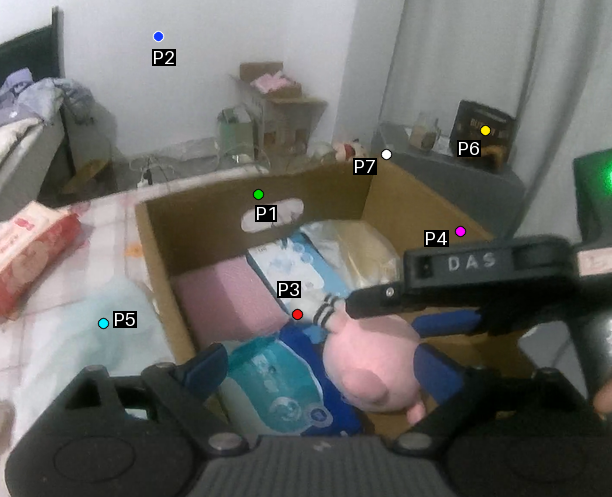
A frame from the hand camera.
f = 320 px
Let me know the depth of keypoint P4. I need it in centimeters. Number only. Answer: 29.4
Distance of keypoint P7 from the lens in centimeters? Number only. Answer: 93.5
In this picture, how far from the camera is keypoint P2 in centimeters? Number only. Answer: 126.8
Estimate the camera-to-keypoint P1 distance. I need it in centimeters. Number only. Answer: 31.4
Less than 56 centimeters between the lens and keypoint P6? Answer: No.
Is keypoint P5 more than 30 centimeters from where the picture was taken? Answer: No.
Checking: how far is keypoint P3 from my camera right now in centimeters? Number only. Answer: 24.5
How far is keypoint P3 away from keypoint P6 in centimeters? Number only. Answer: 94.2
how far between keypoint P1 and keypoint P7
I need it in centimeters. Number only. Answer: 72.6
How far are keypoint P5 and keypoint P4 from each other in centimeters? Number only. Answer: 30.8
